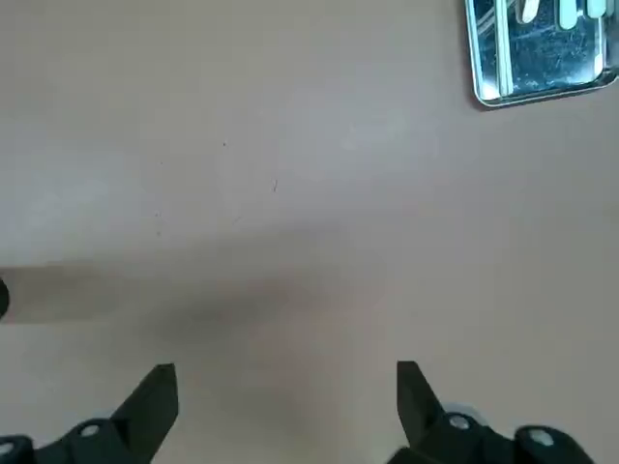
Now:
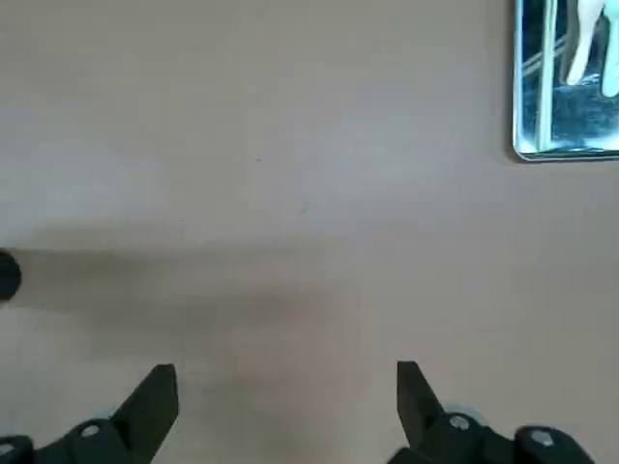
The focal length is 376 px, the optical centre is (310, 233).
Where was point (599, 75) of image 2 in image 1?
[554, 9]
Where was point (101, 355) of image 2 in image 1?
[100, 358]
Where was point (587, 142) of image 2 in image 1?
[550, 80]
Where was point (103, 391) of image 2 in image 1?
[109, 392]
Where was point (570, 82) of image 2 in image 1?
[525, 19]
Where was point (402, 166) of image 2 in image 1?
[367, 131]
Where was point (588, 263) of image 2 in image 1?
[564, 202]
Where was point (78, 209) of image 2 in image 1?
[53, 219]
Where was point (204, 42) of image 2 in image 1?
[148, 31]
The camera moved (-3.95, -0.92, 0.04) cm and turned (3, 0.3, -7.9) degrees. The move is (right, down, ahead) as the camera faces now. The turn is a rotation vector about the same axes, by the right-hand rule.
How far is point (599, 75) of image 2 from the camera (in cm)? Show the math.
Match in image 1: (554, 9)
Lens distortion: small
Corrected for the turn = (554, 9) rotated by (-3, -0.3, 7.9) degrees = (571, 70)
Disparity in x = 571 - 599 = -28 px
Pixels from centre = 571 - 310 = 261 px
Depth = (focal length * move right - pixels from centre * move ahead) / disparity = (376 * (-3.95) - 261 * 0.04) / (-28) = (-1485.2 - 10.44) / (-28) = -1495.64 / (-28) = 53.4 cm
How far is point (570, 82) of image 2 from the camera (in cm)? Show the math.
Match in image 1: (525, 19)
Lens distortion: small
Corrected for the turn = (525, 19) rotated by (-3, -0.3, 7.9) degrees = (542, 75)
Disparity in x = 542 - 570 = -28 px
Pixels from centre = 542 - 310 = 232 px
Depth = (focal length * move right - pixels from centre * move ahead) / disparity = (376 * (-3.95) - 232 * 0.04) / (-28) = (-1485.2 - 9.28) / (-28) = -1494.48 / (-28) = 53.4 cm
